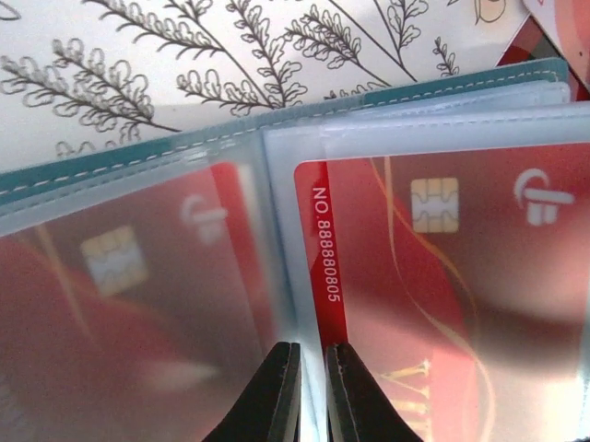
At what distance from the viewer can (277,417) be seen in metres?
0.062

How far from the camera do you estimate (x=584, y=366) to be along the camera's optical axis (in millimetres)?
81

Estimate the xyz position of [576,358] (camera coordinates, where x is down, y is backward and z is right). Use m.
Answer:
(0.029, -0.080, 0.058)

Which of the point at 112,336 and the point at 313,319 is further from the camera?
the point at 313,319

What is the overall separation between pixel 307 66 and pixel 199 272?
4.9 cm

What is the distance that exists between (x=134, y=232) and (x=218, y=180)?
18mm

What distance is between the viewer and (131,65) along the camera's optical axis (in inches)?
2.99

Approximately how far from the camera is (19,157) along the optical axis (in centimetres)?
7.5

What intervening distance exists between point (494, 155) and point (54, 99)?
7.9cm

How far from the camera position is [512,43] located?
98mm

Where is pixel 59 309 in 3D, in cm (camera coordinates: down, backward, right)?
(1.4, -6.5, -3.8)

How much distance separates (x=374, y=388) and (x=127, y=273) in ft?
0.155

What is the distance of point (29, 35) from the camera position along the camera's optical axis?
7.0cm

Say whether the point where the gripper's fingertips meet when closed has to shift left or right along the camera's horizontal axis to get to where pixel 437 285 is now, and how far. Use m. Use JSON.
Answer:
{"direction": "right", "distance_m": 0.025}

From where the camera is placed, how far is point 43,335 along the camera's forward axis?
0.064 metres

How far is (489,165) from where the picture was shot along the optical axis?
68 millimetres

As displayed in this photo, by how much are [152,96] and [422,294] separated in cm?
6.8

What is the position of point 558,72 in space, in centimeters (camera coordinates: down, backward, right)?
(-4.0, -10.4, 7.1)

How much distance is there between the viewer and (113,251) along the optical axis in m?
0.068

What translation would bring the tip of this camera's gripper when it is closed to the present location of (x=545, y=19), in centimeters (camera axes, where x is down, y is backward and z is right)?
(-8.5, -0.3, 5.9)

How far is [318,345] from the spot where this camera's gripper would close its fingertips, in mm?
4

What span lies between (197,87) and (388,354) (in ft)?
0.235
